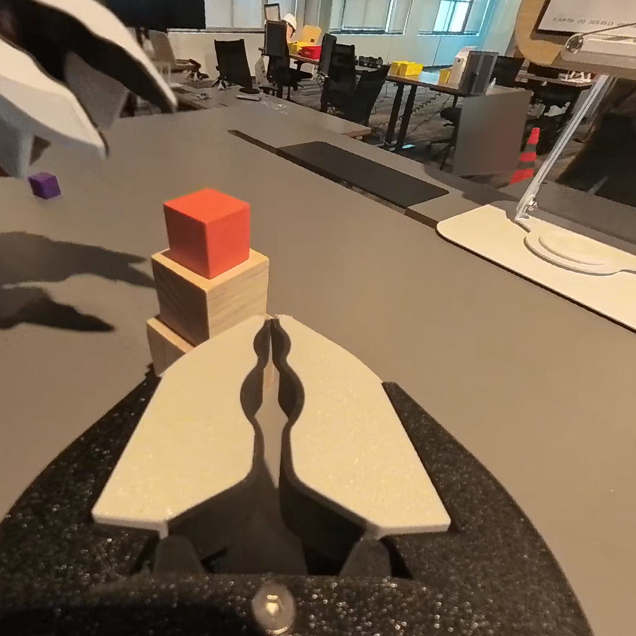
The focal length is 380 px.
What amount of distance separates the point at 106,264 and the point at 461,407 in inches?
11.61

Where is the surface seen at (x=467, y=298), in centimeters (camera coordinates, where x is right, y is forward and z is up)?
(12.2, 33.7, 1.4)

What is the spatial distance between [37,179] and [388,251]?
37.6 centimetres

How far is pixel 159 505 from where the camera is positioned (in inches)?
2.33

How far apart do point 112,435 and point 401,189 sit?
1.681ft

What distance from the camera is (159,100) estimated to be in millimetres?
190

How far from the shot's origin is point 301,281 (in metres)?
0.326

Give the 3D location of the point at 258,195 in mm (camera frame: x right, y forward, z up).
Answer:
(-75, 462, 147)

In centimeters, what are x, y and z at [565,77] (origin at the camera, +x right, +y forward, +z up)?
(278.8, 496.2, 274.2)

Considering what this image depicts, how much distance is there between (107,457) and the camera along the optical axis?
0.217 ft

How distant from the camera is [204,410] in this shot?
0.080m

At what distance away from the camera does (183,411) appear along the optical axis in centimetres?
7.9

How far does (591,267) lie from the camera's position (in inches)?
15.30

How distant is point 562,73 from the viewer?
16.410 feet

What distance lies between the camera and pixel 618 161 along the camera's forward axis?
1.290 meters

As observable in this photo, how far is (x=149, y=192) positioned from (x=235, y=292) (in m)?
0.339
